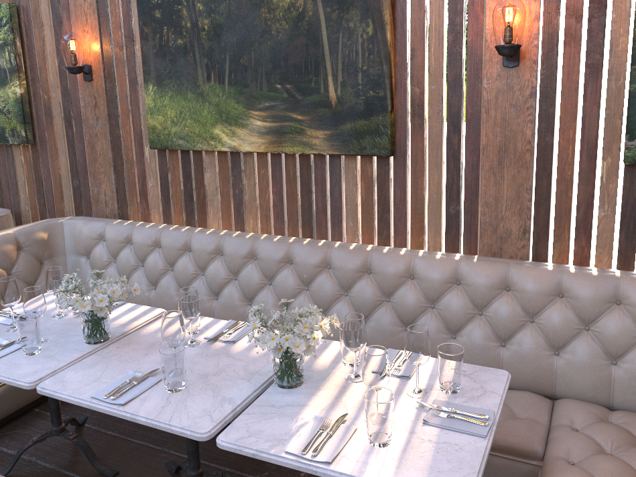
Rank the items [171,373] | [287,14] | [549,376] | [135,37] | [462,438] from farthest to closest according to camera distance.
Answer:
[135,37] > [287,14] > [549,376] > [171,373] > [462,438]

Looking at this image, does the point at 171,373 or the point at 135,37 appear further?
the point at 135,37

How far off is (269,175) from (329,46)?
2.85 feet

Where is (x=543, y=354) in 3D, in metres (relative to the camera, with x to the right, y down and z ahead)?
(1.04, 0.54, 2.77)

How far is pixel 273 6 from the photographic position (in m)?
3.18

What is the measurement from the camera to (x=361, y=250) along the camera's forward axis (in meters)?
3.21

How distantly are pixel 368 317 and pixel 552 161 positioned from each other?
121 cm

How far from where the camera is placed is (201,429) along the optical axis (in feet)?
6.39

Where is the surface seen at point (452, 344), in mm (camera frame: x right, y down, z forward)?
(478, 376, 2128)

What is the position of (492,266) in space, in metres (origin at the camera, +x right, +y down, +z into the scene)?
(0.85, 0.13, 2.90)

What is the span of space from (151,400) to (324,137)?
1.70 m

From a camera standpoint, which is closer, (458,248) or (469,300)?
(469,300)

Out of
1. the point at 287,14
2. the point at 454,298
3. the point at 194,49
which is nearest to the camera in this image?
the point at 454,298

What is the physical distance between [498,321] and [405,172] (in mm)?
901

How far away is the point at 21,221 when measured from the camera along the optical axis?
4660 millimetres

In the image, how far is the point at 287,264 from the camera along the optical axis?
11.2ft

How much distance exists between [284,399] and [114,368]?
2.41ft

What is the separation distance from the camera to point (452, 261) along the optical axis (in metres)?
3.00

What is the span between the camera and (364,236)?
3.37 m

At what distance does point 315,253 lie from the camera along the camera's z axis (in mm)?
3304

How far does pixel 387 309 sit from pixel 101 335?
1.40m

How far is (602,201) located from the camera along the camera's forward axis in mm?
2772

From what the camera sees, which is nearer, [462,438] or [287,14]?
[462,438]
